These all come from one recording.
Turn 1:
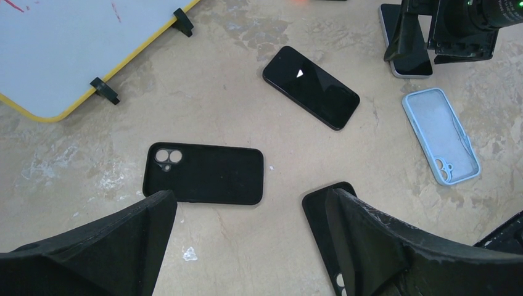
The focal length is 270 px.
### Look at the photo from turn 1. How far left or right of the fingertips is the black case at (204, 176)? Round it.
left 7 cm

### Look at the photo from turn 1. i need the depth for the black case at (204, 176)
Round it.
35 cm

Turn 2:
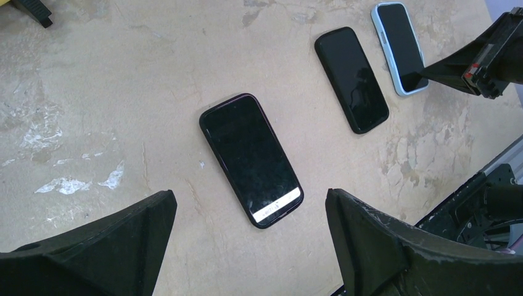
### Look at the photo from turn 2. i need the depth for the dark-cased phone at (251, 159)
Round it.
31 cm

